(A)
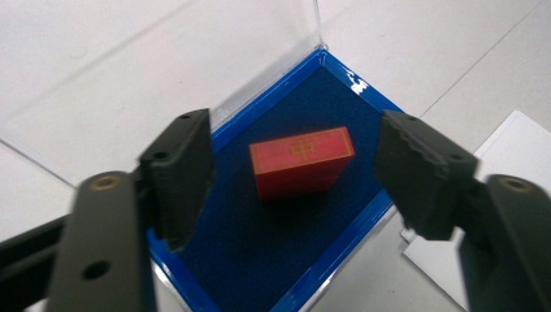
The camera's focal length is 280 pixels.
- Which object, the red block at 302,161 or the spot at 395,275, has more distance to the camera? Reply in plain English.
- From the camera's viewpoint, the farther of the red block at 302,161 and the spot at 395,275 is the spot at 395,275.
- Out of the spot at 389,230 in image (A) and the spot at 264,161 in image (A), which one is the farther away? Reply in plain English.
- Of the spot at 389,230 in image (A) and the spot at 264,161 in image (A), the one farther from the camera is the spot at 389,230 in image (A).
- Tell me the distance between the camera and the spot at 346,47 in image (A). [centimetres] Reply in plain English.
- The spot at 346,47 in image (A) is at a depth of 17.7 centimeters.
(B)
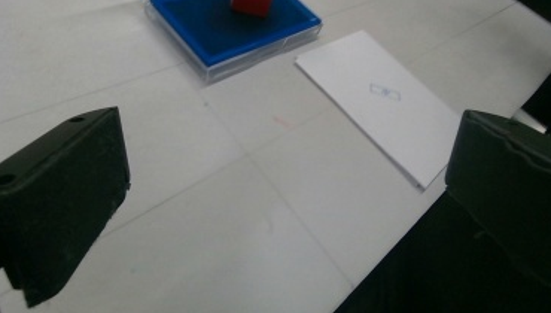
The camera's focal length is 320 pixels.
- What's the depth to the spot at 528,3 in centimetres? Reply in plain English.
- From the lens, the spot at 528,3 is about 51.7 centimeters away.
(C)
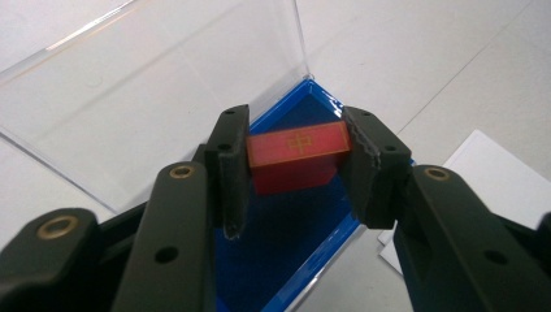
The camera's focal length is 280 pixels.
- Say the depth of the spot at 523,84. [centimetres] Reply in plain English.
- The camera is separated from the spot at 523,84 by 20.2 centimeters.
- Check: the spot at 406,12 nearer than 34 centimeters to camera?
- yes
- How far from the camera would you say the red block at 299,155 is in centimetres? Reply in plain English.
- The estimated depth of the red block at 299,155 from the camera is 9.7 centimeters.
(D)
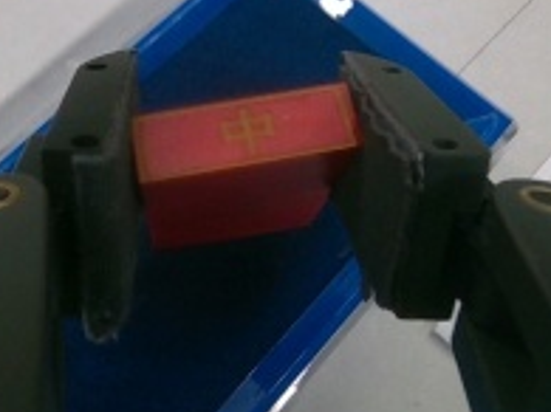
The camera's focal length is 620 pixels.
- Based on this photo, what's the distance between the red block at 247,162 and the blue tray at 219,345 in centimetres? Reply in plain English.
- The 3D distance between the red block at 247,162 and the blue tray at 219,345 comes to 5.6 centimeters.
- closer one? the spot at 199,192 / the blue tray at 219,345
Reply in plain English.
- Between the spot at 199,192 and the blue tray at 219,345, the one more in the foreground is the spot at 199,192.
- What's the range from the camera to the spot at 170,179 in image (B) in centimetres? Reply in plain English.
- The spot at 170,179 in image (B) lies at roughly 19.6 centimeters from the camera.
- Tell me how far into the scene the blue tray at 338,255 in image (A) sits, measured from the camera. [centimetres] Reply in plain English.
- The camera is separated from the blue tray at 338,255 in image (A) by 11.7 centimeters.
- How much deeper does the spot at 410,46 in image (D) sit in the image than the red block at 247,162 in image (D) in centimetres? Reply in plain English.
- The spot at 410,46 in image (D) is more remote from the camera than the red block at 247,162 in image (D) by 6.8 centimeters.
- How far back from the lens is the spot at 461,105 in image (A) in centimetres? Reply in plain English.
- Looking through the camera, the spot at 461,105 in image (A) is about 16.1 centimeters away.
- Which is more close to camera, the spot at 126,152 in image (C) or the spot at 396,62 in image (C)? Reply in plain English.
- Checking the spot at 126,152 in image (C) against the spot at 396,62 in image (C), the one with less depth is the spot at 126,152 in image (C).
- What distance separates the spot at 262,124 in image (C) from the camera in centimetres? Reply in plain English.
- The depth of the spot at 262,124 in image (C) is 16.6 centimeters.
